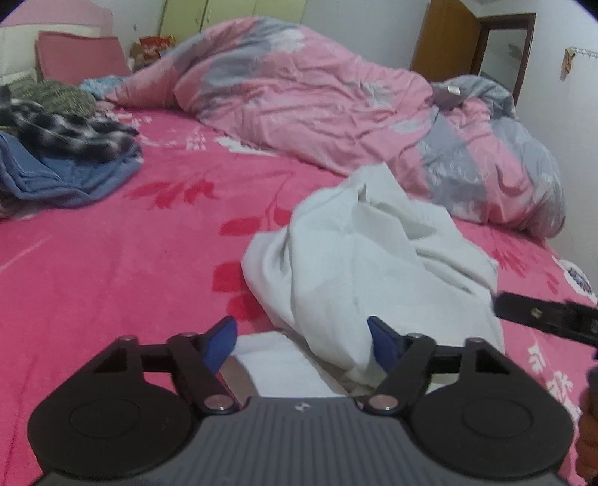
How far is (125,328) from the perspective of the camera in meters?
0.163

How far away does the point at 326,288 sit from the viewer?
0.168 metres

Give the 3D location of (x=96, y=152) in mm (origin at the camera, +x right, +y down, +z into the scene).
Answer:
(-306, -149, 311)

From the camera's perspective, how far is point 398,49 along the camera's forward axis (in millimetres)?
1838

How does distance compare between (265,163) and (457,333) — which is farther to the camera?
(265,163)

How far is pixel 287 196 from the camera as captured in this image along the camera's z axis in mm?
406

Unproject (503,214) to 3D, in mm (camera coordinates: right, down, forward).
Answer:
(479, -89, 524)

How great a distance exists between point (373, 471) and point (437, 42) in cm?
281.7

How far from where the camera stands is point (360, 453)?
0.139 feet

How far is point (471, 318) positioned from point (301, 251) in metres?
0.146

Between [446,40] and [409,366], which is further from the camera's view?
[446,40]

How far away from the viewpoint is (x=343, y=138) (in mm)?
546

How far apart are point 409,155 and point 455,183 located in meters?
0.114

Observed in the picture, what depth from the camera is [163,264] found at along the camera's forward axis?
0.228 metres

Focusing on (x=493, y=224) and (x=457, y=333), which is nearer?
(x=457, y=333)

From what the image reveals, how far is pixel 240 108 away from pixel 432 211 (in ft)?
1.709

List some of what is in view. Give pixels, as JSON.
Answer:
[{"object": "checked cloth", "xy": [71, 131]}]

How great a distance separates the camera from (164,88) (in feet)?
2.359
